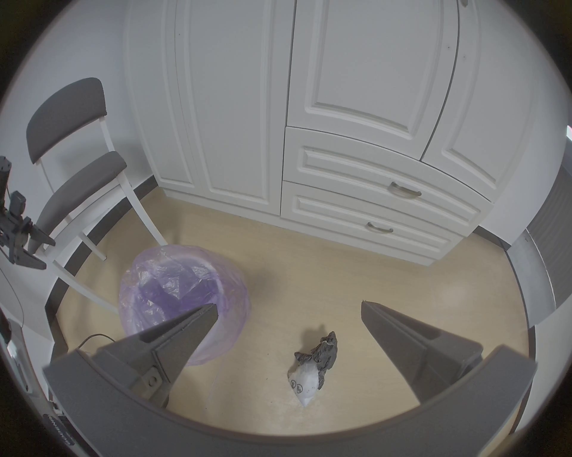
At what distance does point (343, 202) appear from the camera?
517mm

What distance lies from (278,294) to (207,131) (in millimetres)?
637

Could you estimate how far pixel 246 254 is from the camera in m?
0.622

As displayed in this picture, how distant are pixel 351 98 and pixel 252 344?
735 mm

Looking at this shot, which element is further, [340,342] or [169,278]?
[340,342]

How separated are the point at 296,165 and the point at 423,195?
428 mm

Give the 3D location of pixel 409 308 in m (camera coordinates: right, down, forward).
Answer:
(0.505, 0.328, 0.484)

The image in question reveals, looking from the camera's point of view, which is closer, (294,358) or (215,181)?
(294,358)

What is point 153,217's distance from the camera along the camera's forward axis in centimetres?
72.3

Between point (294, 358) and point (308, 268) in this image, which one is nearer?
point (294, 358)

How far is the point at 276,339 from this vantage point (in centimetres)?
41.8

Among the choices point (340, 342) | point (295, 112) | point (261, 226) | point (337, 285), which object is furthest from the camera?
point (261, 226)

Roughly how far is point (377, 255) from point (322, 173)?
0.477 metres

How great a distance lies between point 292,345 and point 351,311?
23.9 cm

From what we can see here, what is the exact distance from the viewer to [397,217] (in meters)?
0.485

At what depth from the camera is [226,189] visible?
2.117 feet

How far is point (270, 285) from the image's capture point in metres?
0.541

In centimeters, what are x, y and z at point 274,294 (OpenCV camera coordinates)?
(-3.9, 23.1, 52.0)

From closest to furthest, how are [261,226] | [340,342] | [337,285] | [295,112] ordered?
[295,112], [340,342], [337,285], [261,226]

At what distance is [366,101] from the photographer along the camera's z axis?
0.285 m

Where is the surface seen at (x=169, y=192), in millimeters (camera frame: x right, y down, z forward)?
(-717, -225, 805)

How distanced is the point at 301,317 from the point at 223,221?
1.822 feet

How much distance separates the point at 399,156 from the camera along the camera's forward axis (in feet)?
1.136
